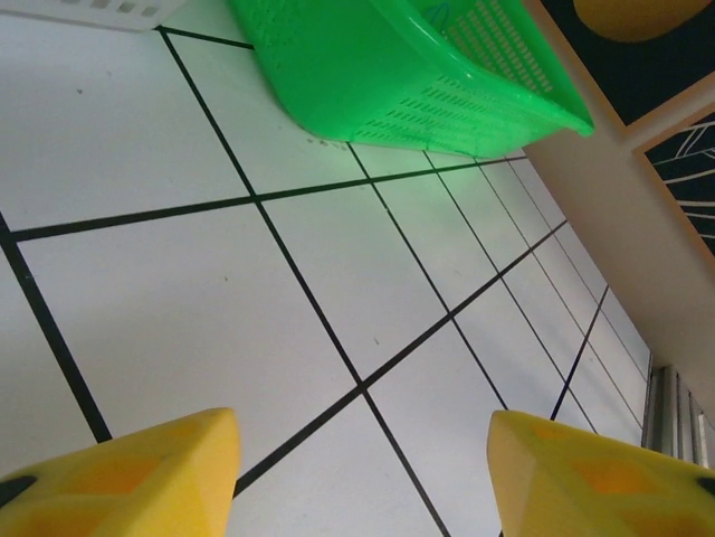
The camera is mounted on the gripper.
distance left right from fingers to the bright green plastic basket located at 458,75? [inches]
For the bright green plastic basket located at 458,75: 1.7 in right.
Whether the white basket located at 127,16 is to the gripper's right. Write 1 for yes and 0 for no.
0
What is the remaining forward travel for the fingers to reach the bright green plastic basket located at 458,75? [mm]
The bright green plastic basket located at 458,75 is 144 mm ahead.
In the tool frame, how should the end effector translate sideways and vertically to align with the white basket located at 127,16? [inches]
To line the gripper up with the white basket located at 127,16 in its own frame, it should move 3.9 in left and 3.4 in up.
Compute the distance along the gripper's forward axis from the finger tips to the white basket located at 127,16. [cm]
14.3 cm more.
